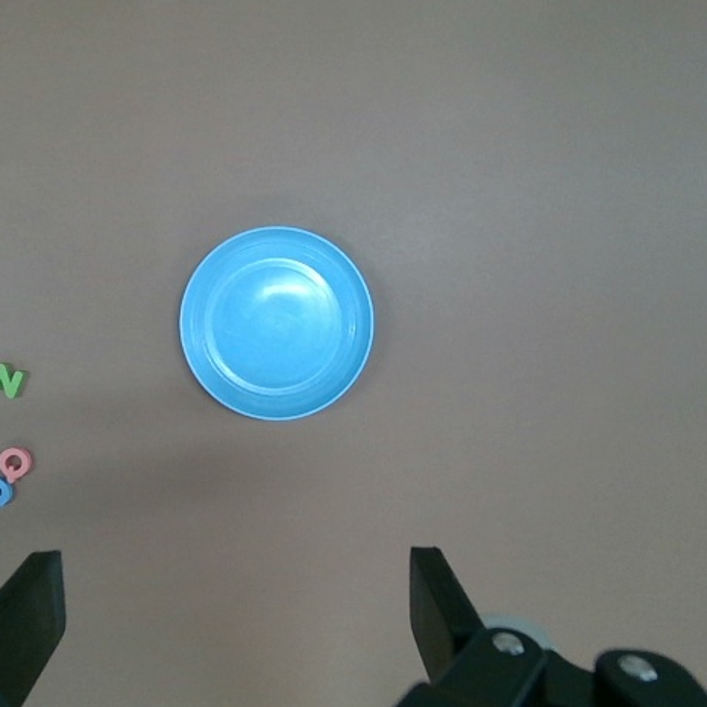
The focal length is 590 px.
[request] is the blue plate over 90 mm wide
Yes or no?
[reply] Yes
